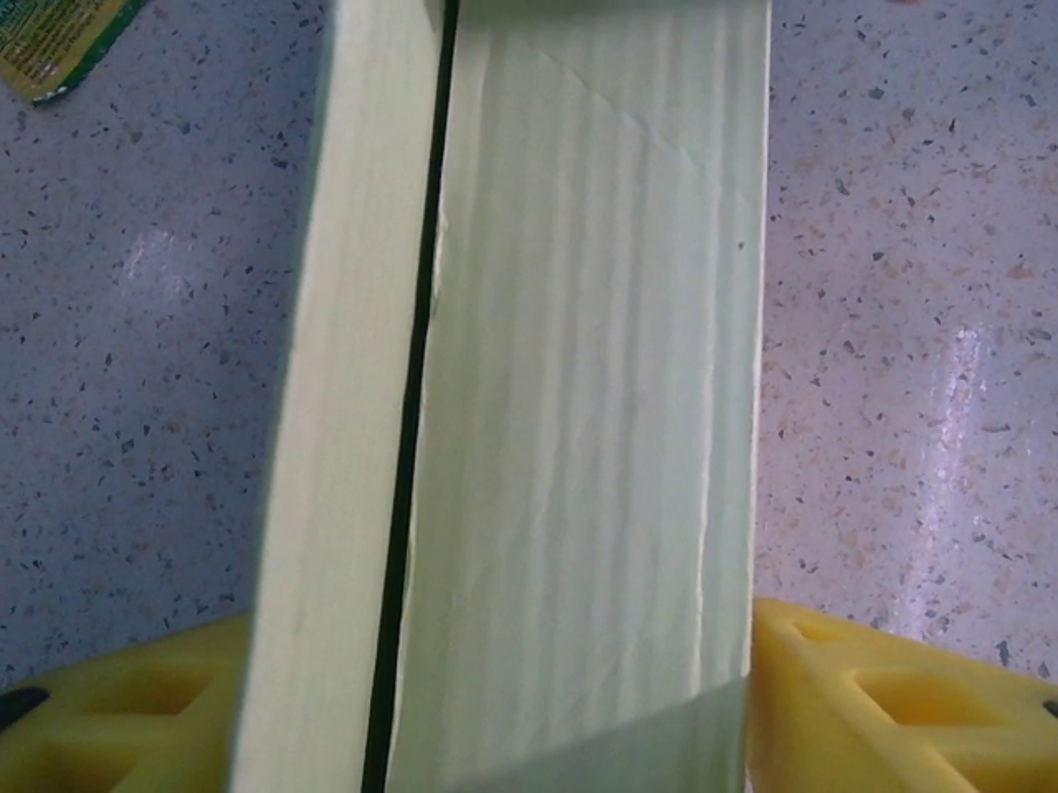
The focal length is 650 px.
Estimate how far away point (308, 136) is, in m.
0.199
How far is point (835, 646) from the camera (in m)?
0.074
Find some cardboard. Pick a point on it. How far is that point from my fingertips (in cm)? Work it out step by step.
Where the fingertips would meet: pixel (537, 631), depth ≈ 9.3 cm
Cardboard: pixel (574, 653), depth ≈ 6.8 cm
Ahead = object depth - fingertip depth = 6.8 - 9.3 = -2.5 cm
Right of the fingertips ≈ 0.4 cm
Down from the fingertips ≈ -0.7 cm
Distance = sqrt(ahead^2 + right^2 + down^2) = sqrt((-2.5)^2 + 0.4^2 + (-0.7)^2) = 2.6 cm
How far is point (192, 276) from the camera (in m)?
0.198
